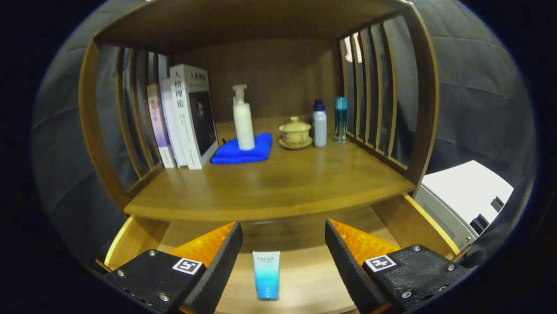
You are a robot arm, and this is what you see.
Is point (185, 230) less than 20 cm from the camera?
no
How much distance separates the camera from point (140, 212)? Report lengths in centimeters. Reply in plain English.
The estimated depth of point (140, 212) from the camera is 22 cm.
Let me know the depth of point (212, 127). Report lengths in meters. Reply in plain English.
In this image, the depth of point (212, 127) is roughly 0.48 m.
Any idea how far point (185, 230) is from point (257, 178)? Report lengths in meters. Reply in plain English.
Point (185, 230) and point (257, 178) are 0.22 m apart.
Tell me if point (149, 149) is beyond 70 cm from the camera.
no
